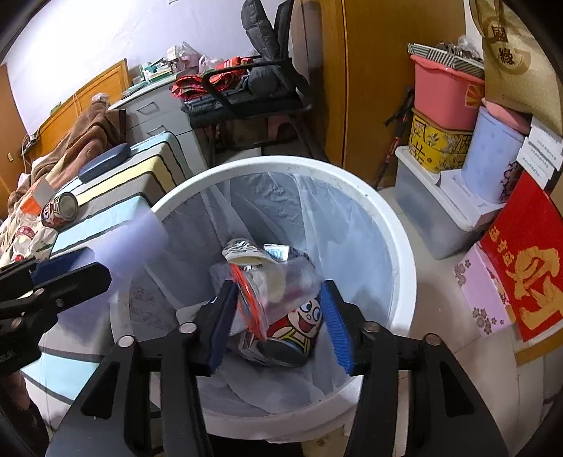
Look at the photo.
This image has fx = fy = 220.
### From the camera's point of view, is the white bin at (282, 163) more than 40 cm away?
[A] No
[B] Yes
A

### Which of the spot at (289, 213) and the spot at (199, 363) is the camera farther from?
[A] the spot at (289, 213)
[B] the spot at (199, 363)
A

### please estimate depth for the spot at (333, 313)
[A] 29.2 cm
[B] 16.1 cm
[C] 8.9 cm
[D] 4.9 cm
C

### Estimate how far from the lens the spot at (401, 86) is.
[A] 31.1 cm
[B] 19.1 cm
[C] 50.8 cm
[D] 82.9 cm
C

